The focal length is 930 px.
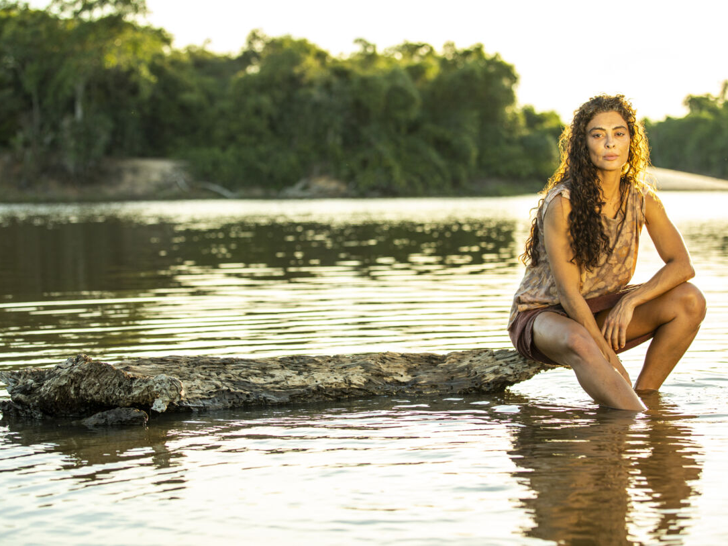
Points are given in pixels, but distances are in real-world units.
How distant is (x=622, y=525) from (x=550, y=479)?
0.59 meters

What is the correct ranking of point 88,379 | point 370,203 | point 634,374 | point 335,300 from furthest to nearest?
point 370,203, point 335,300, point 634,374, point 88,379

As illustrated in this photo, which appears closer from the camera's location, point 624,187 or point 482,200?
point 624,187

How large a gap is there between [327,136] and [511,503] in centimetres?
6307

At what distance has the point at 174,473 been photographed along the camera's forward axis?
403 centimetres

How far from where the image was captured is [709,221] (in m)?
28.4

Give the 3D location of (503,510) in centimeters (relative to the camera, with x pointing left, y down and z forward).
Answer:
(-52, 89, 349)

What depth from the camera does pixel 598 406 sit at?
16.7 feet

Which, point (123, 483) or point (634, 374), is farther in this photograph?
point (634, 374)

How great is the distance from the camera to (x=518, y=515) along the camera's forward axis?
3.43 m

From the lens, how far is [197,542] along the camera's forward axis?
127 inches

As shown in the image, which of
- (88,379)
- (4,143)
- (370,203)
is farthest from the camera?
(4,143)

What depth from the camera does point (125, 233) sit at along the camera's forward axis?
23.6 m

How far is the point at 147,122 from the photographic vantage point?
6738cm

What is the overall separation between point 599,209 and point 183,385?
249cm

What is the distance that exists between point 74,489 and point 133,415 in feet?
3.78

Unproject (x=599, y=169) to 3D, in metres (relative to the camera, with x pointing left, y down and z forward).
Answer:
(-1.27, -0.56, 5.01)

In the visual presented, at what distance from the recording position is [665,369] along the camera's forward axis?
5.36 m

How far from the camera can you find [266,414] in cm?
519

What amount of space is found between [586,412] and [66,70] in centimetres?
5656

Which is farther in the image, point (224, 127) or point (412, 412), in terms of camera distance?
point (224, 127)

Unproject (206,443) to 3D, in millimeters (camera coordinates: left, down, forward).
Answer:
(771, 835, 4537)

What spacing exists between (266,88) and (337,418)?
64724 mm
